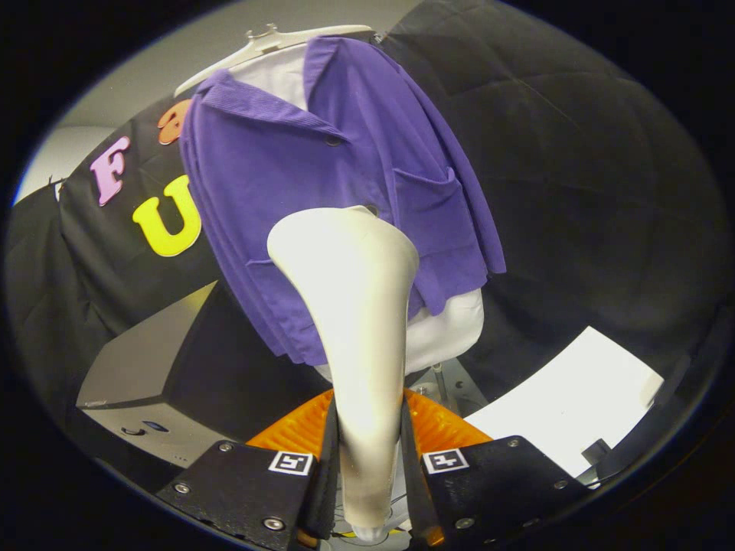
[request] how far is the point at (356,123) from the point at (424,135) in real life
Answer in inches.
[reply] Somewhere around 3.3 inches.
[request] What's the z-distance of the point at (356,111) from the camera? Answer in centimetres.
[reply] Close to 24.8 centimetres.
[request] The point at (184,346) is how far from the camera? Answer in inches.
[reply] 9.7 inches, roughly.
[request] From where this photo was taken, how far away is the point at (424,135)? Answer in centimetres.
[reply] Roughly 25.9 centimetres from the viewpoint.
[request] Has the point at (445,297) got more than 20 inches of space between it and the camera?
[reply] No
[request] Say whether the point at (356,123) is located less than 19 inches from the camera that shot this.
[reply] Yes
